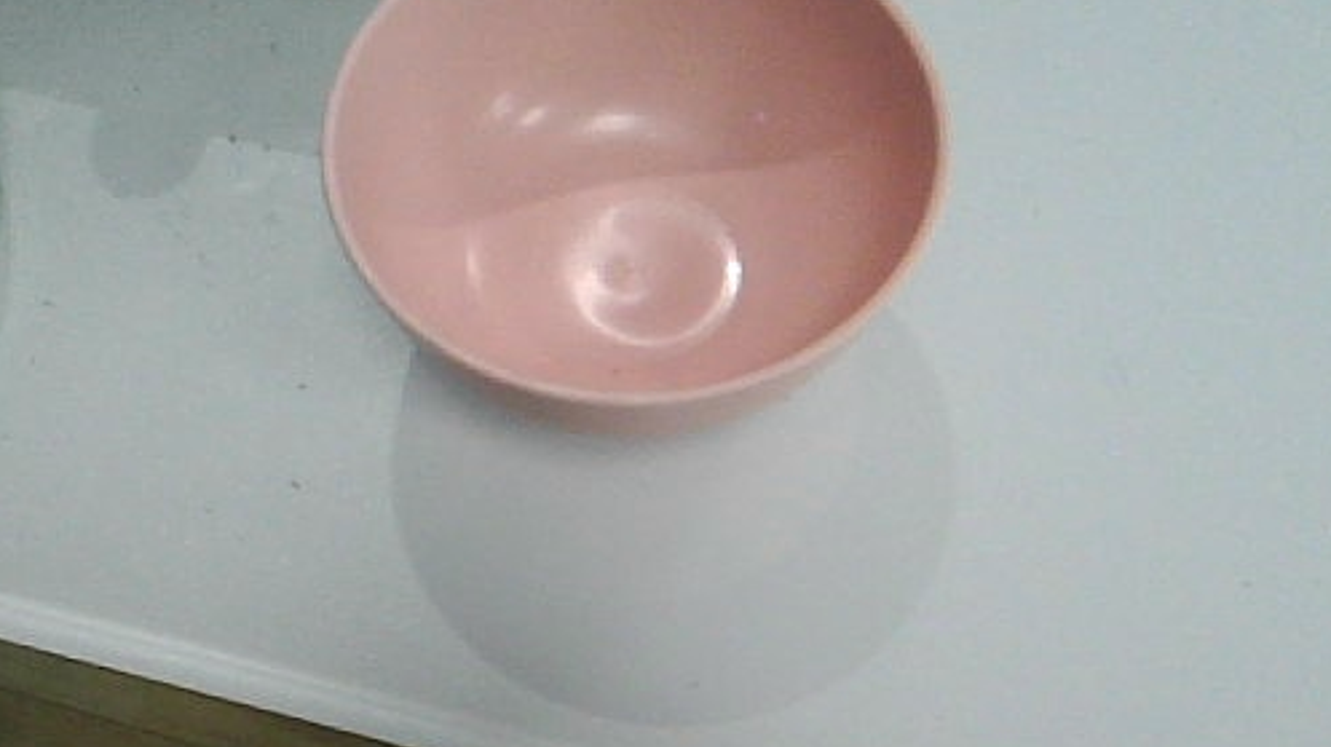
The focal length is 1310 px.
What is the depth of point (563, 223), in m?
0.347
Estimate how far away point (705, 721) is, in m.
0.294
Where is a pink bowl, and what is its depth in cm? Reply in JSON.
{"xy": [636, 148], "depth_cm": 35.1}
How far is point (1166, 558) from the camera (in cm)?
30.5
